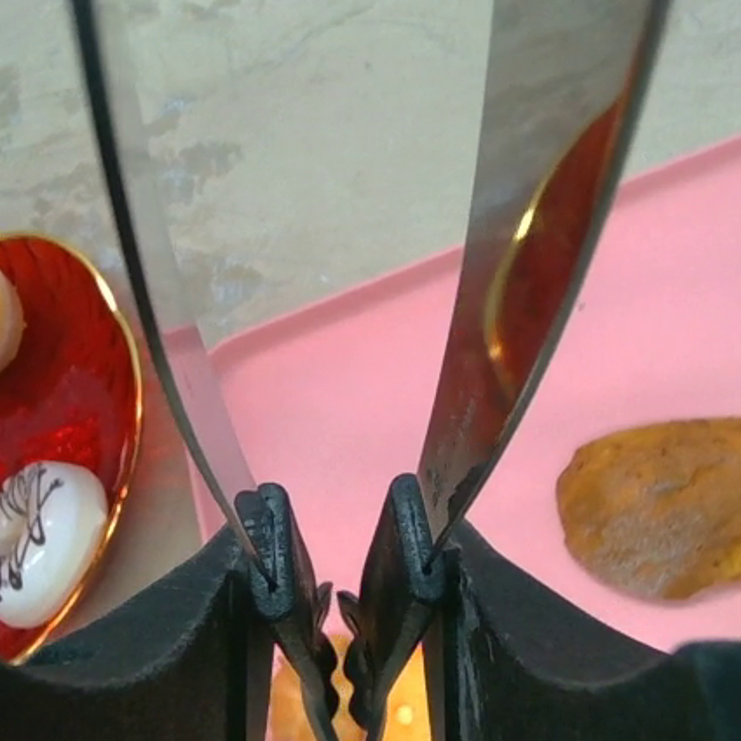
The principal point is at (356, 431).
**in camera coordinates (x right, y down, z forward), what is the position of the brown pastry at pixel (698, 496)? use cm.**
(11.2, 2.1, 24.7)

